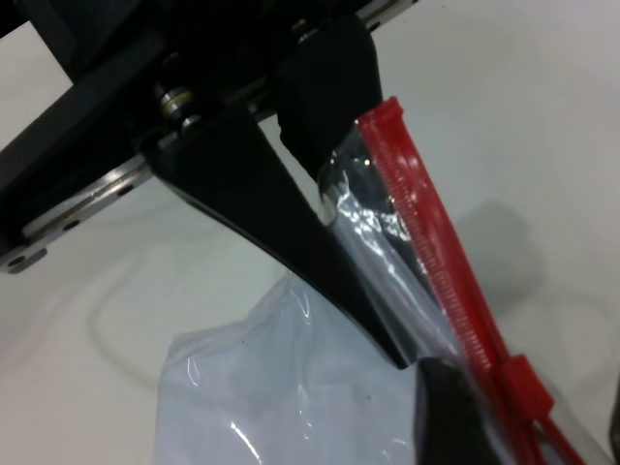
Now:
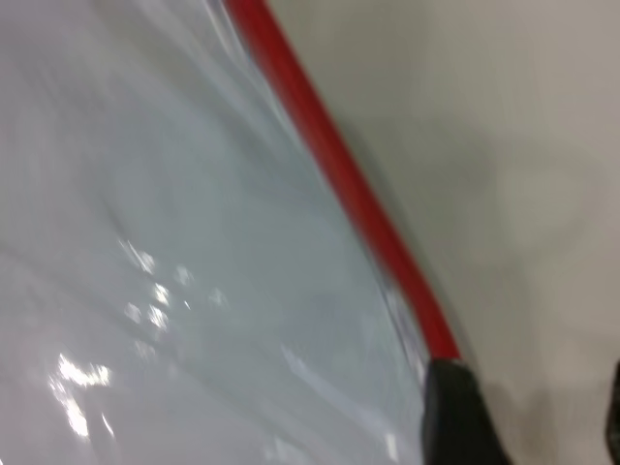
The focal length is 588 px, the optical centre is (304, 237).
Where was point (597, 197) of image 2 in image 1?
out of view
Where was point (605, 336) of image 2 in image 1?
out of view
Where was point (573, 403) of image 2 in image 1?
out of view
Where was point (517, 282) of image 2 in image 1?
out of view
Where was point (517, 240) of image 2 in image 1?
out of view
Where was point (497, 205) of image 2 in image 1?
out of view
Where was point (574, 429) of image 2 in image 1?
out of view
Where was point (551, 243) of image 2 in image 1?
out of view
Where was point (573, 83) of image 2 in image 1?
out of view
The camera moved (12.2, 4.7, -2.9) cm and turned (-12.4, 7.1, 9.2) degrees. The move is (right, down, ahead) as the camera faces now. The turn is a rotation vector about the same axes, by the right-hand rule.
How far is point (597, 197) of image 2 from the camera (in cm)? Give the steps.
Match in image 1: out of view, so can't triangulate
Depth by eye ≈ 19.7 cm
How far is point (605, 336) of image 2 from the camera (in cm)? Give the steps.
Match in image 1: out of view, so can't triangulate
Depth by eye ≈ 18.8 cm
